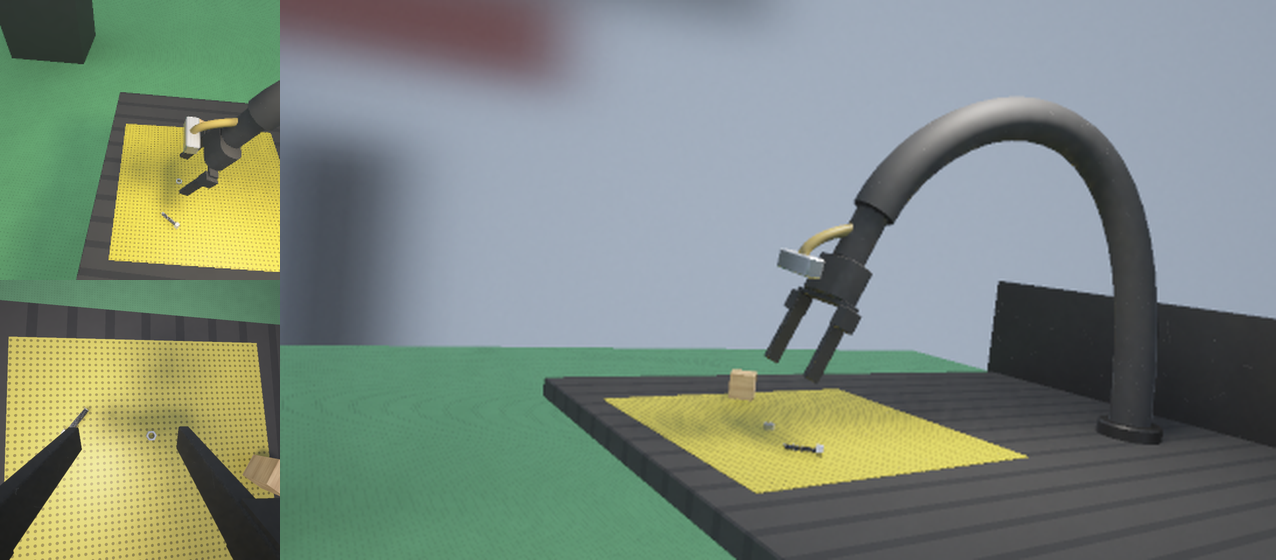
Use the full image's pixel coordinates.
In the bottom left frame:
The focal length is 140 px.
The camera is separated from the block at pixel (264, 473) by 180 mm.
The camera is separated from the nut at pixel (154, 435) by 193 mm.
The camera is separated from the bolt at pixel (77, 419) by 181 mm.
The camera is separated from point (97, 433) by 190 mm.
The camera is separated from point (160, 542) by 187 mm.
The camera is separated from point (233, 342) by 223 mm.
